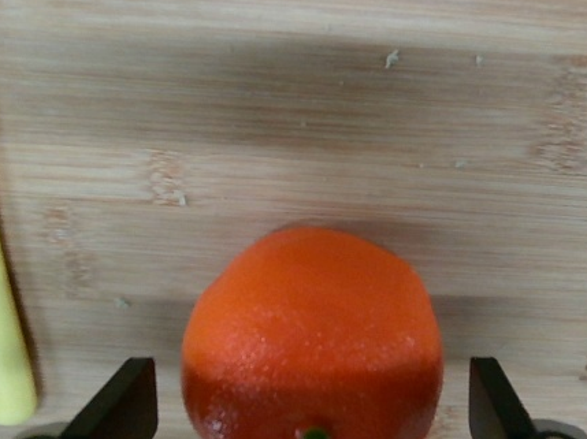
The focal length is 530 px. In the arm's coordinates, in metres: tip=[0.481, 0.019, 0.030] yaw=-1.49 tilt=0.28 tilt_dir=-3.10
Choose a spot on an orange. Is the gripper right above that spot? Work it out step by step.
Orange: pixel (312, 354)
Where the gripper would land: (314, 369)
Gap right in the image ≈ 0.002 m
Gap up in the image ≈ 0.029 m
Image right, in the arm's axes = (cos(yaw), sin(yaw)) = (cos(-1.49), sin(-1.49)) = (0.081, -0.997)
Image up, in the arm's axes = (-sin(yaw), cos(yaw)) = (0.997, 0.081)
Move = gap right × image right + gap up × image up = 0.002 × (0.081, -0.997) + 0.029 × (0.997, 0.081) = (0.029, 0.000) m
New position = tip + move = (0.481, 0.019) + (0.029, 0.000) = (0.510, 0.019) m
Length of the move = √(0.029² + 0.000²) = 0.029 m
Lined up (within 0.02 m)? 0.029 ≥ 0.02, so no
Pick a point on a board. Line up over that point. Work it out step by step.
Board: pixel (453, 108)
Where the gripper would land: (314, 369)
Gap right in the image ≈ 0.043 m
Gap up in the image ≈ 0.076 m
Image right, in the arm's axes = (cos(yaw), sin(yaw)) = (cos(-1.49), sin(-1.49)) = (0.081, -0.997)
Image up, in the arm's axes = (-sin(yaw), cos(yaw)) = (0.997, 0.081)
Move = gap right × image right + gap up × image up = 0.043 × (0.081, -0.997) + 0.076 × (0.997, 0.081) = (0.079, -0.037) m
New position = tip + move = (0.481, 0.019) + (0.079, -0.037) = (0.560, -0.018) m
Length of the move = √(0.079² + (-0.037)²) = 0.087 m
Lined up already (within 0.02 m)? 0.087 ≥ 0.02, so no
